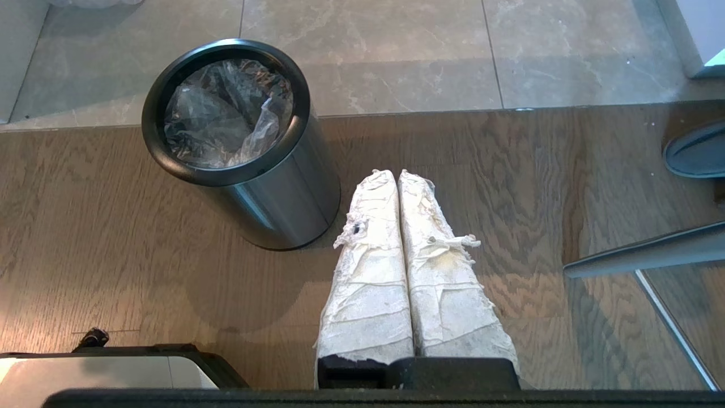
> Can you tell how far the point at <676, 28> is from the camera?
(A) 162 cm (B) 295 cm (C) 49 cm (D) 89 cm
D
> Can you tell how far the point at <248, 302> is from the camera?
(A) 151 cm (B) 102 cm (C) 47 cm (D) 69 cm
D
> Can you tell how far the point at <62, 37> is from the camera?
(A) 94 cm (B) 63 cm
A
